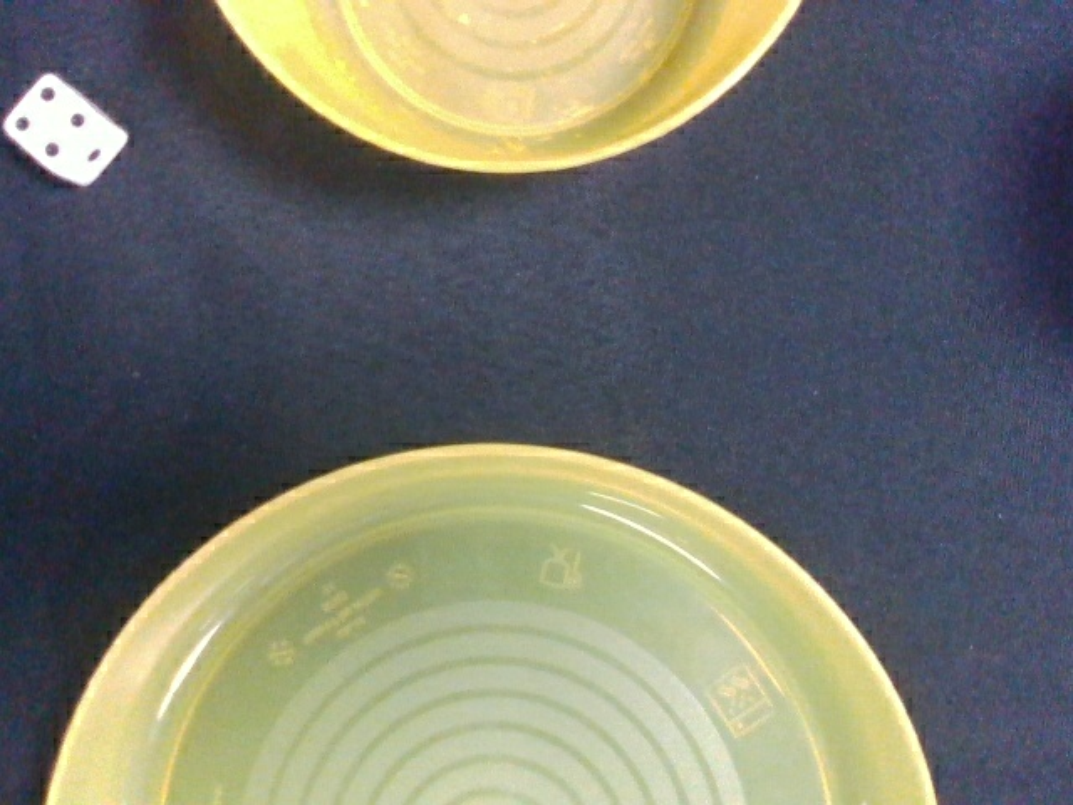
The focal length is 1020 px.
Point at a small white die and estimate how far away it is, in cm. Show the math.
Position in the image: (66, 129)
Endpoints: (37, 163), (90, 101)
Apparent span = √((90 - 37)² + (163 - 101)²) = 82 px
True span ≈ 1.8 cm
Distance = focal length · true span / apparent span = 1020 · 1.8 / 82 = 22.4 cm
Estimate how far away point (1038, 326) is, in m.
0.229
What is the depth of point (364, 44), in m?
0.228
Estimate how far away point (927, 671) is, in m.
0.228
